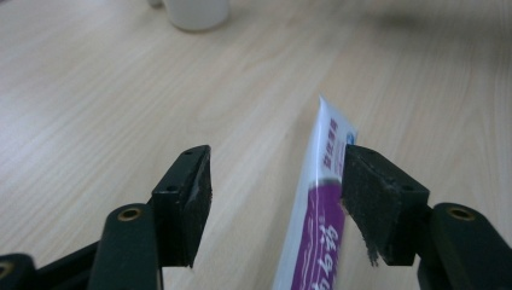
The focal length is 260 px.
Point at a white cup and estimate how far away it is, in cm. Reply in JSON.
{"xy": [196, 15], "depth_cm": 26.8}
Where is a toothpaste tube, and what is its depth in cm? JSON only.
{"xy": [308, 261], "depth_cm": 12.8}
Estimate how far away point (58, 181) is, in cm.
19.0
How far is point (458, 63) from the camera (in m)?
0.251
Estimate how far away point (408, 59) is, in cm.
25.5
